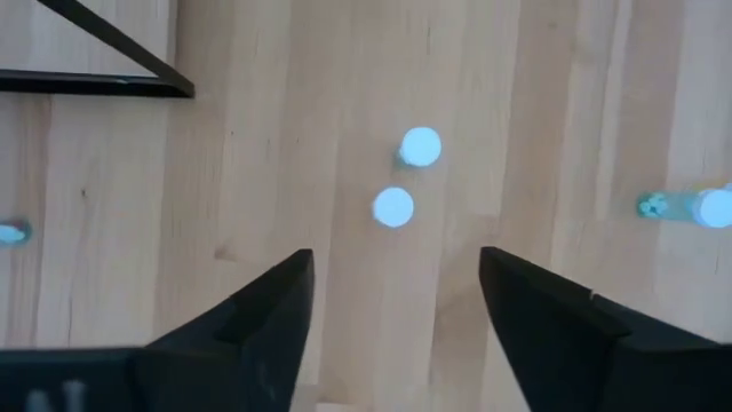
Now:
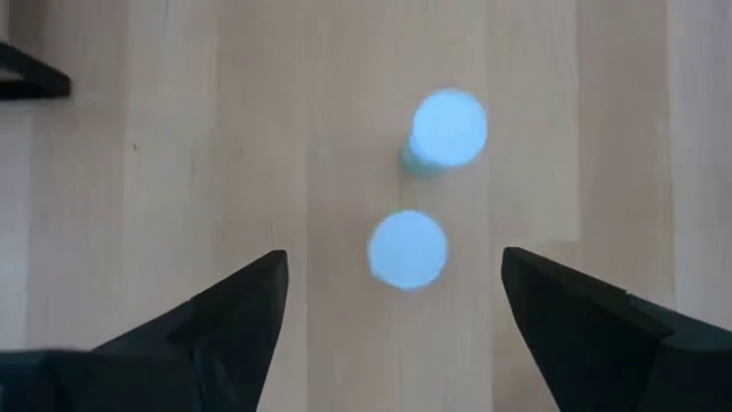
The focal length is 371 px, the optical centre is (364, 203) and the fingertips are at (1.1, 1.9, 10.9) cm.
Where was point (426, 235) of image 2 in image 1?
[405, 203]
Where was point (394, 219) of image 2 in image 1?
[387, 191]
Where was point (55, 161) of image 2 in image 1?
[181, 143]
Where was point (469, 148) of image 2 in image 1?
[430, 159]
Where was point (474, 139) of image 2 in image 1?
[432, 154]
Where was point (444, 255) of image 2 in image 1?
[412, 215]
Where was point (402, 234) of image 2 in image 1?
[392, 201]
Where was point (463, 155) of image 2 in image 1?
[427, 161]
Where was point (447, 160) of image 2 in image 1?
[418, 163]
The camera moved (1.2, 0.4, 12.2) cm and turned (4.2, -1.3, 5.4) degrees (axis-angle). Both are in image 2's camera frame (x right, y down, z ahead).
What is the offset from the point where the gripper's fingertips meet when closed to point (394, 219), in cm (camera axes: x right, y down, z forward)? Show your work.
Same point in image 1: (387, 191)
Lens distortion: small
Without the rotation = (387, 191) rotated by (-4.2, 1.3, -5.4) degrees = (396, 216)
Parallax in y = 216 − 219 = -3 px, too small to triangulate
Estimated depth ≈ 12.7 cm
Right of the camera = (x − centre x) × depth ÷ focal length = (394 − 364) × 12.7 ÷ 371 = 1.0 cm
Down from the camera = (y − centre y) × depth ÷ focal length = (219 − 203) × 12.7 ÷ 371 = 0.5 cm
Offset = (right, down, depth) − fingertips = (1.0, 0.5, 12.7) − (1.1, 1.9, 10.9) = (-0.1, -1.4, 1.8) cm
Between the fingers? no
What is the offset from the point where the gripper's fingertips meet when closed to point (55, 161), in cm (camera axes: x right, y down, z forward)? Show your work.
Same point in image 1: (181, 143)
Lens distortion: small
Without the rotation = (181, 143) rotated by (-4.2, 1.3, -5.4) degrees = (189, 188)
Parallax in x = 189 − 55 = 134 px
Pixels from centre = 189 − 364 = -175 px
Depth = (focal length × move right − pixels from centre × move ahead) ÷ parallax = (371 × 1.2 − (-175) × 12.2) ÷ 134 = (445.2 − (-2135)) ÷ 134 = 2580.2 ÷ 134 = 19.3 cm
Right of the camera ≈ -16.3 cm
Down from the camera ≈ -2.2 cm
Offset = (right, down, depth) − fingertips = (-16.3, -2.2, 19.3) − (1.1, 1.9, 10.9) = (-17.4, -4.1, 8.4) cm
Between the fingers? no
